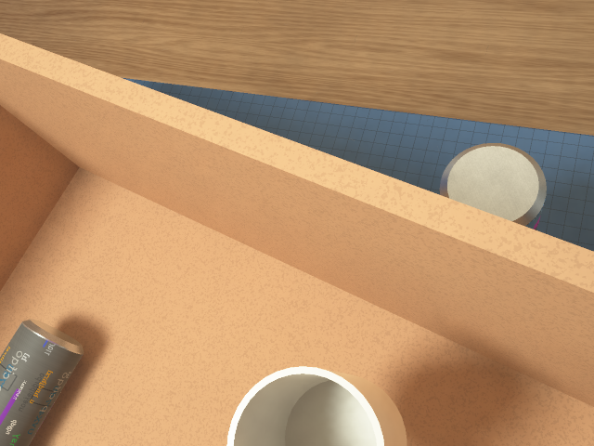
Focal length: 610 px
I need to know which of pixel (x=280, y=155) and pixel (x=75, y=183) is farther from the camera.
pixel (x=75, y=183)
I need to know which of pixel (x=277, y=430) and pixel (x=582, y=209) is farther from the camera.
pixel (x=582, y=209)
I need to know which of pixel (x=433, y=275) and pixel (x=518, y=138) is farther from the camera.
pixel (x=518, y=138)
